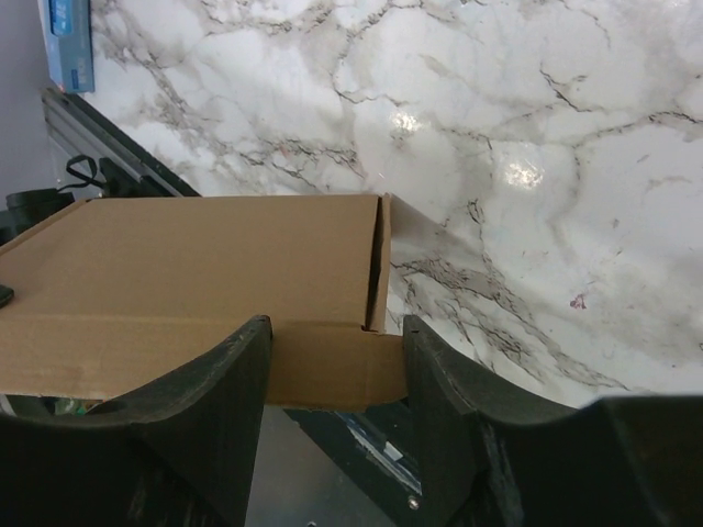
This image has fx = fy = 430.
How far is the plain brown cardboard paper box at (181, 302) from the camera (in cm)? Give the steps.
True size: about 15.4 cm
Endpoints: (11, 302), (385, 302)
Size in pixels = 385 - 11 = 374 px
Distance = focal length * true size / size in pixels = 430 * 15.4 / 374 = 17.7 cm
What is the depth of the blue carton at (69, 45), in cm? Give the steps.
True size: about 4.8 cm
Endpoints: (46, 47), (90, 44)
Size in pixels = sqrt((90 - 46)^2 + (47 - 44)^2) = 44 px
Distance = focal length * true size / size in pixels = 430 * 4.8 / 44 = 46.9 cm
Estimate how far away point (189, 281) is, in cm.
18.3
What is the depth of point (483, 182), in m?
0.22
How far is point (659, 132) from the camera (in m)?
0.17
